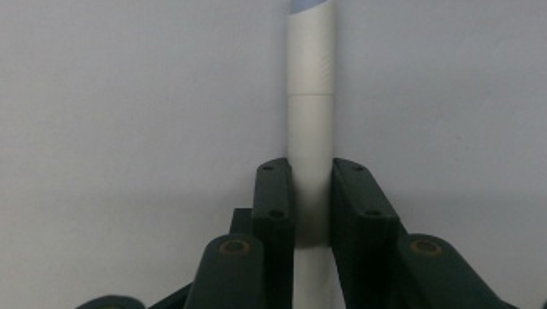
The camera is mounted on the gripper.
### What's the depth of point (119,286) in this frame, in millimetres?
approximately 106 millimetres

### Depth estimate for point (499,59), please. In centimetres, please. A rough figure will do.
approximately 10 centimetres

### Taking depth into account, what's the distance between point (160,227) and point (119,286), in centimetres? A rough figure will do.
approximately 2 centimetres

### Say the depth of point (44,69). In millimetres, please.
approximately 97 millimetres

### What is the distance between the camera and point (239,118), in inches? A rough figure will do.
approximately 4 inches

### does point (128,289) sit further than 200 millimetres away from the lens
no

